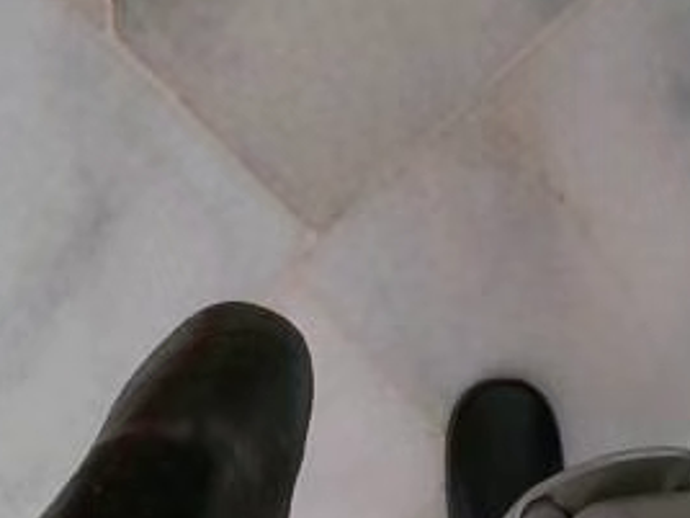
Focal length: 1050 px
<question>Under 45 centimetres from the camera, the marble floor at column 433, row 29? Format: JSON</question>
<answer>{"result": false}</answer>
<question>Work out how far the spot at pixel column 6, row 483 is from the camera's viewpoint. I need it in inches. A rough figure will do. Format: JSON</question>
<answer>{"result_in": 26}</answer>
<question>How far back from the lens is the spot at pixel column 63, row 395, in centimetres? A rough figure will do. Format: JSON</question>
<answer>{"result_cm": 65}</answer>
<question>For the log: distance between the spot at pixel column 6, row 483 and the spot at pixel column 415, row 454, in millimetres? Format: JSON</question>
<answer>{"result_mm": 247}</answer>
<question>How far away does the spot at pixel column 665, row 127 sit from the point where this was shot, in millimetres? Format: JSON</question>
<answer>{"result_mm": 622}</answer>
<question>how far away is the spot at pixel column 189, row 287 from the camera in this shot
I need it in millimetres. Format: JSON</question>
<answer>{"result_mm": 645}</answer>
